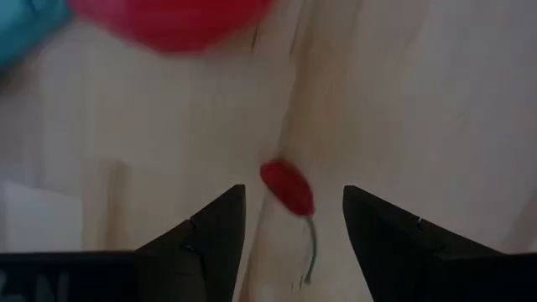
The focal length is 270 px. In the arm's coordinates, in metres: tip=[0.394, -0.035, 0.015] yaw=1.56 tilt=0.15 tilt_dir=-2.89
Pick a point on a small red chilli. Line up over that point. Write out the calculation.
Small red chilli: at (289, 186)
Going straight down, the gripper lands at: (293, 185)
Gap right in the image: about -0.002 m
Gap up in the image: about -0.001 m
Image right, in the arm's axes = (cos(yaw), sin(yaw)) = (cos(1.56), sin(1.56)) = (0.011, 1.000)
Image up, in the arm's axes = (-sin(yaw), cos(yaw)) = (-1.000, 0.011)
Move = gap right * image right + gap up * image up = -0.002 * (0.011, 1.000) + (-0.001) * (-1.000, 0.011) = (0.001, -0.002) m
Goal = tip + move = (0.394, -0.035) + (0.001, -0.002) = (0.395, -0.037) m
Length of the move = sqrt(0.001^2 + (-0.002)^2) = 0.002 m
Lined up to begin with (within 0.02 m)? 0.002 < 0.02, so yes
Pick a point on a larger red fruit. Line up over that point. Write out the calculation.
Larger red fruit: at (169, 20)
Going straight down, the gripper lands at: (293, 185)
Gap right in the image: about -0.041 m
Gap up in the image: about 0.064 m
Image right, in the arm's axes = (cos(yaw), sin(yaw)) = (cos(1.56), sin(1.56)) = (0.011, 1.000)
Image up, in the arm's axes = (-sin(yaw), cos(yaw)) = (-1.000, 0.011)
Move = gap right * image right + gap up * image up = -0.041 * (0.011, 1.000) + 0.064 * (-1.000, 0.011) = (-0.064, -0.040) m
Goal = tip + move = (0.394, -0.035) + (-0.064, -0.040) = (0.330, -0.075) m
Length of the move = sqrt((-0.064)^2 + (-0.040)^2) = 0.075 m
Lined up to begin with (within 0.02 m)? 0.075 >= 0.02, so no
